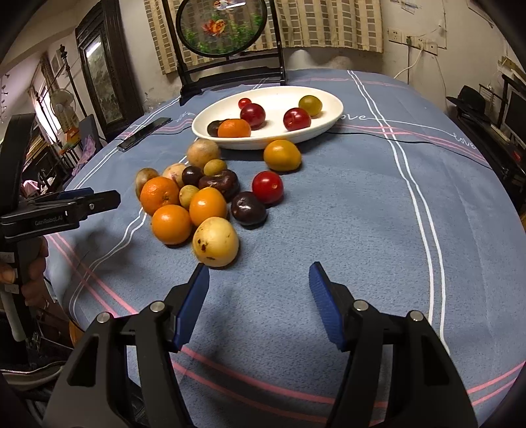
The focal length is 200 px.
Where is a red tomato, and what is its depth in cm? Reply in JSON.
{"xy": [268, 187], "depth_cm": 17.9}
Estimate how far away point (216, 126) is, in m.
0.29
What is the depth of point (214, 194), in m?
0.17
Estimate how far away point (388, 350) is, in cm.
8.8
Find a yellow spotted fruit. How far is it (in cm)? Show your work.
Location: (215, 242)
Endpoints: (196, 229), (236, 256)
Apparent size = √((236 - 196)² + (256 - 229)²) = 48 px
Real size ≈ 3.5 cm
Depth = focal length · real size / apparent size = 200 · 3.5 / 48 = 14.6 cm
